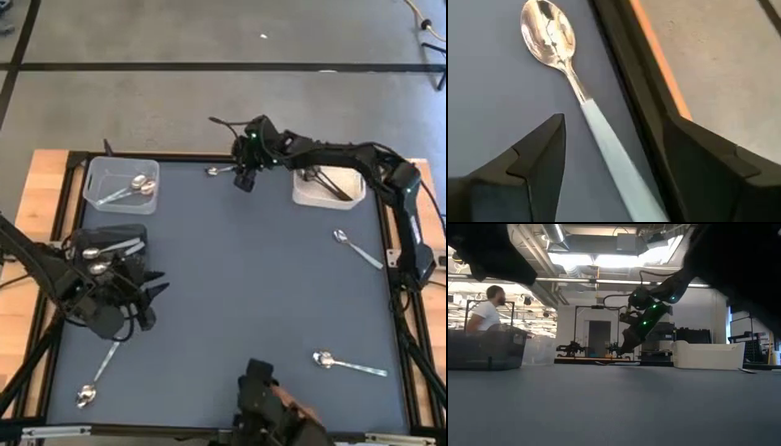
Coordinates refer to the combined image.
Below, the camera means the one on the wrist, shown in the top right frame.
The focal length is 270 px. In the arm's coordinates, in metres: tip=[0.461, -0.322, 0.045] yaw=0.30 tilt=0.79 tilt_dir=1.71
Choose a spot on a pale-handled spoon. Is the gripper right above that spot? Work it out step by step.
Pale-handled spoon: pixel (562, 53)
Where the gripper would land: (597, 144)
Gap right in the picture ≈ -0.020 m
Gap up in the picture ≈ 0.049 m
Picture right, in the arm's axes = (cos(yaw), sin(yaw)) = (cos(0.30), sin(0.30)) = (0.955, 0.296)
Picture up, in the arm's axes = (-sin(yaw), cos(yaw)) = (-0.296, 0.955)
Move = gap right × picture right + gap up × picture up = -0.020 × (0.955, 0.296) + 0.049 × (-0.296, 0.955) = (-0.034, 0.041) m
New position = tip + move = (0.461, -0.322) + (-0.034, 0.041) = (0.427, -0.281) m
Distance to move = √((-0.034)² + 0.041²) = 0.053 m
Lined up (within 0.02 m)? 0.053 ≥ 0.02, so no
